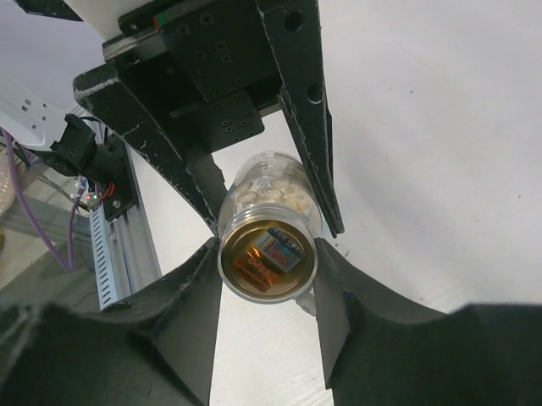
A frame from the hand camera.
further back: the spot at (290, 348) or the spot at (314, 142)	The spot at (290, 348)
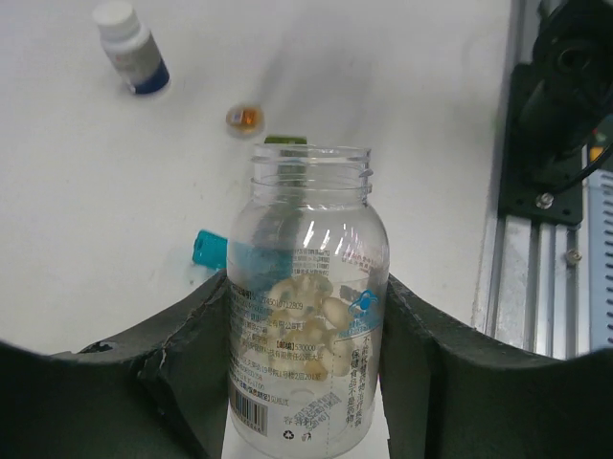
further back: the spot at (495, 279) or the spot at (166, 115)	The spot at (166, 115)
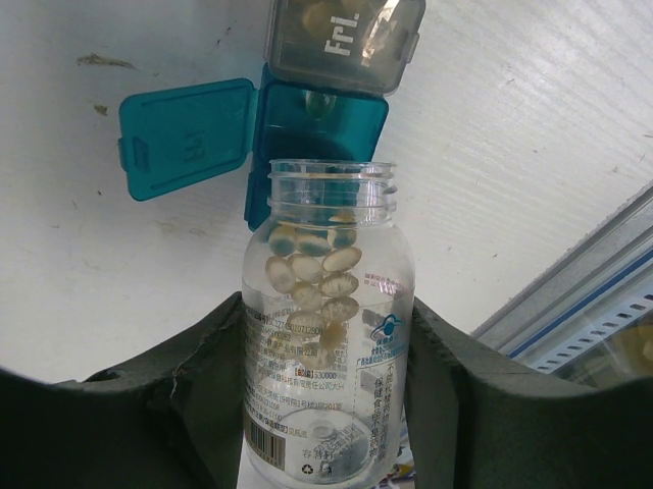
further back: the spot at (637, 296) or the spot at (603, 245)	The spot at (637, 296)
